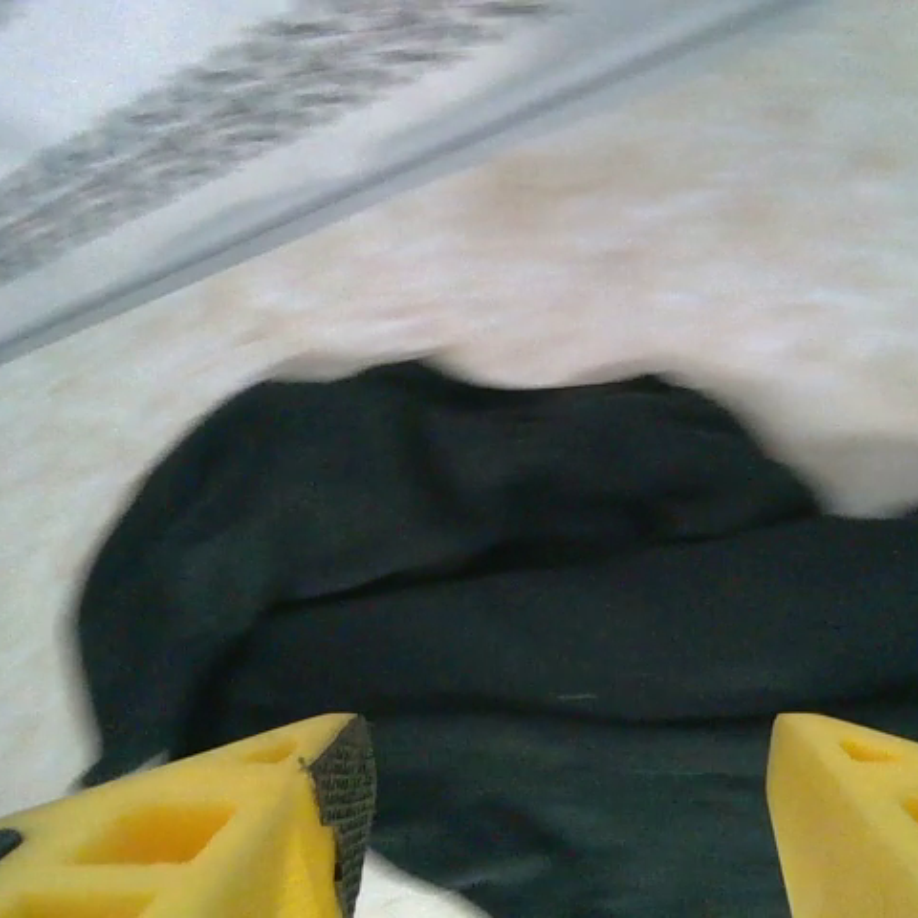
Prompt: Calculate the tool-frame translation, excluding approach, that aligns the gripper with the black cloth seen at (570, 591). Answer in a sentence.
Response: The in-plane displacement from the gripper axis to the black cloth seen at (570, 591) amounts to 0.1in right and 4.4in down.

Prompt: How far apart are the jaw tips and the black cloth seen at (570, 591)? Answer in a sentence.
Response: The distance separating the black cloth seen at (570, 591) from the fingertips is 8.8in.

